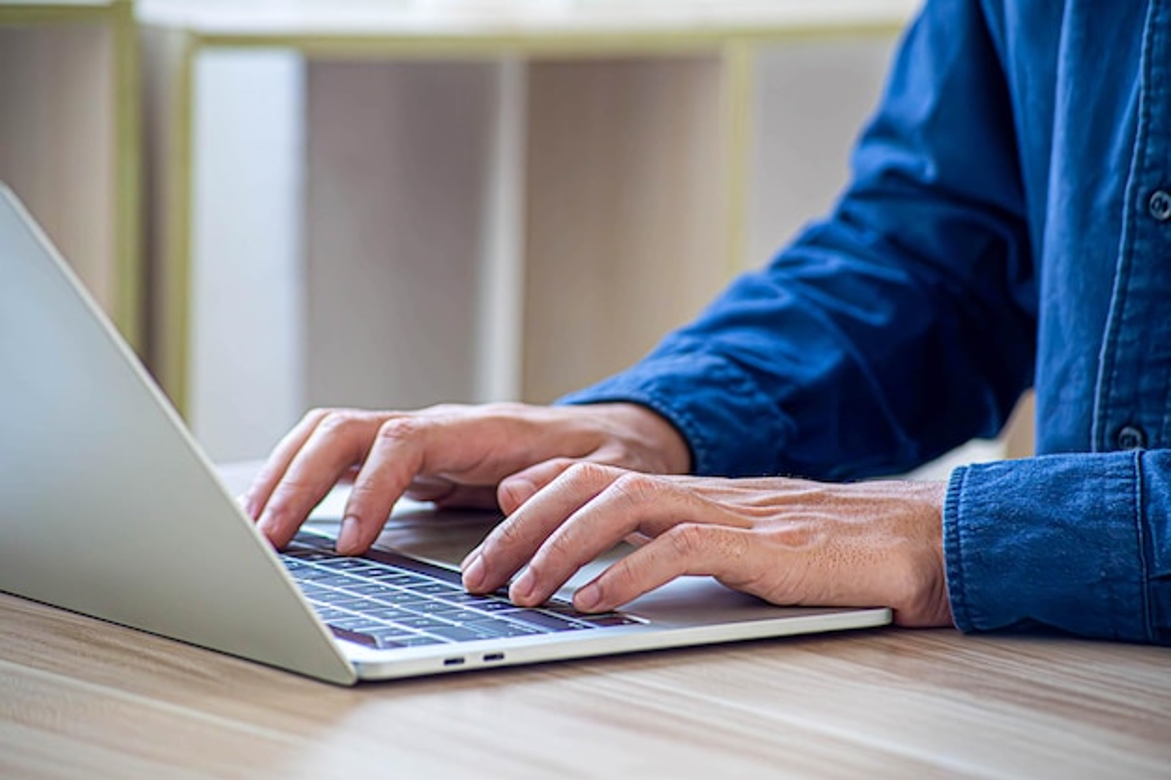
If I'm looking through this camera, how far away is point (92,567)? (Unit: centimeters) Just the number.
104.6
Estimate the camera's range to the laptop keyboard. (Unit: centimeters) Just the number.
106.1
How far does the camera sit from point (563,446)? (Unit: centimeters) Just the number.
132.0
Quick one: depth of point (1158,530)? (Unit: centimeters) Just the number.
107.2
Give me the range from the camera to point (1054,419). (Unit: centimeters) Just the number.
135.6
